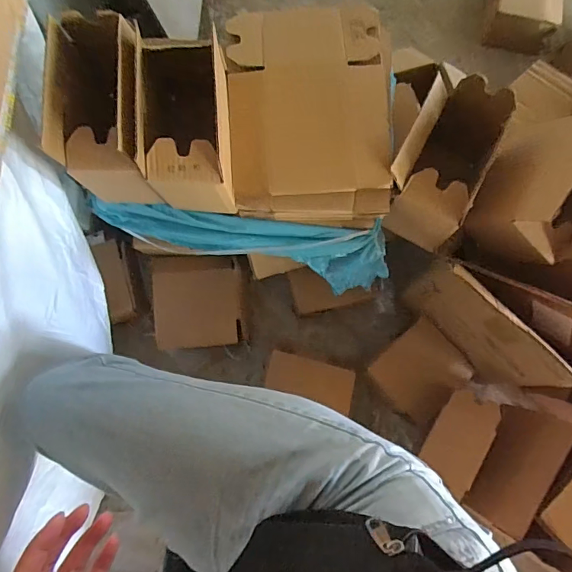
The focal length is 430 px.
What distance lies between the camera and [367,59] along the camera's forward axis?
58.6 centimetres

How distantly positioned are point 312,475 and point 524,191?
1.415 ft

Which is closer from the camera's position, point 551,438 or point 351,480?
point 351,480

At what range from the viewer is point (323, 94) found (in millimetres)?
566

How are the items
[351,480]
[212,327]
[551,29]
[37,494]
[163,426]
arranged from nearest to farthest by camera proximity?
[351,480]
[163,426]
[37,494]
[212,327]
[551,29]

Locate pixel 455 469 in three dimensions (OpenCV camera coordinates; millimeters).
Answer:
(305, 330, 782)

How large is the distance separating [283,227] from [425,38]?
93.5cm

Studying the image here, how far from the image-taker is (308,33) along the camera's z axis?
0.593 metres

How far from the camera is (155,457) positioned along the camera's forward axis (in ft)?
1.454

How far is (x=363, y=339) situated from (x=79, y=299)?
1.956ft

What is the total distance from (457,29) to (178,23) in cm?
75.7

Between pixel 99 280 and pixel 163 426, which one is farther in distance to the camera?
pixel 99 280

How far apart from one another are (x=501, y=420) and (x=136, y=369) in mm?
636

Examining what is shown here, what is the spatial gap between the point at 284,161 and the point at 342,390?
1.596ft

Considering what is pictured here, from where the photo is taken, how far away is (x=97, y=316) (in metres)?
0.770

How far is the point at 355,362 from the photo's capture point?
1.009 meters

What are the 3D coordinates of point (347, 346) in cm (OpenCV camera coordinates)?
(14.2, 14.0, 100.1)

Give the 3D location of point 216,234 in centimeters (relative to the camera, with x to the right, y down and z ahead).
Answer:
(-10.5, -7.7, 65.4)

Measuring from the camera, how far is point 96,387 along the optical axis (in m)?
0.478

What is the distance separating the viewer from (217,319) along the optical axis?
914 mm

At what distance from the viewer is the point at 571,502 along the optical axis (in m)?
0.658

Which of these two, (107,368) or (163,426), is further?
(107,368)

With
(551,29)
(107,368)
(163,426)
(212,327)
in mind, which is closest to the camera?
(163,426)
